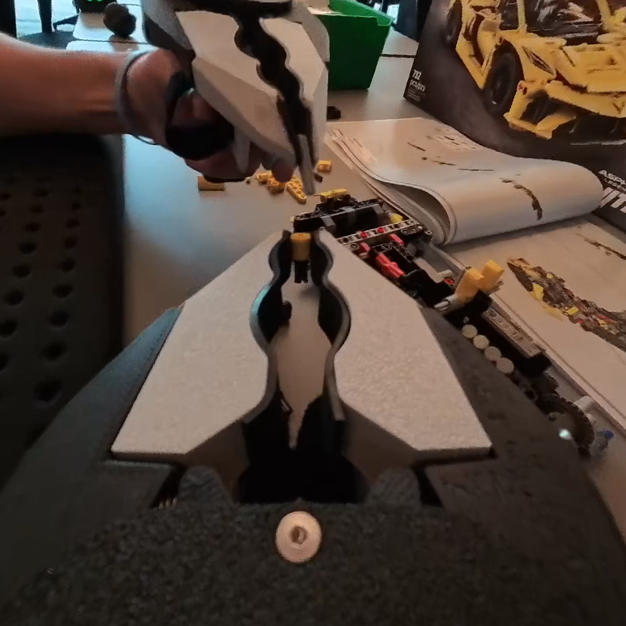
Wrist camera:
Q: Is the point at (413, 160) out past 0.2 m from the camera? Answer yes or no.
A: Yes.
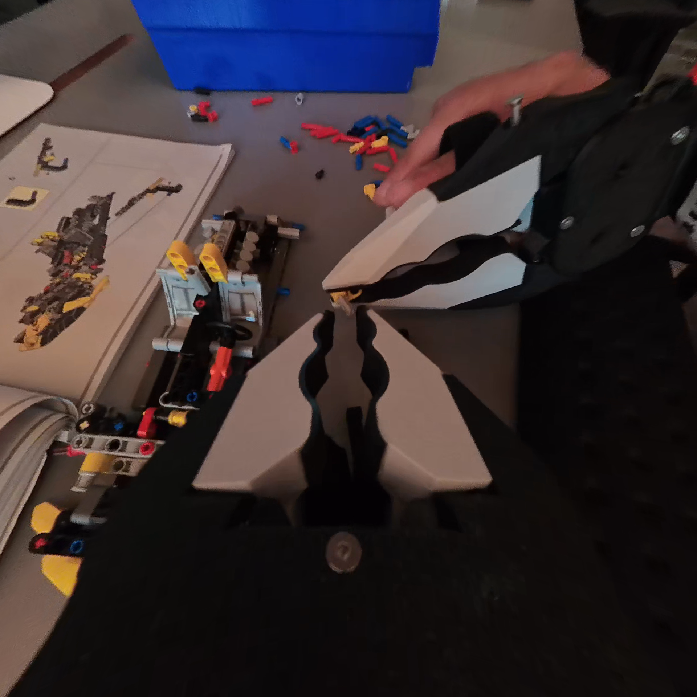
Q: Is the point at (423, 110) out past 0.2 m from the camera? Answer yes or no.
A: Yes.
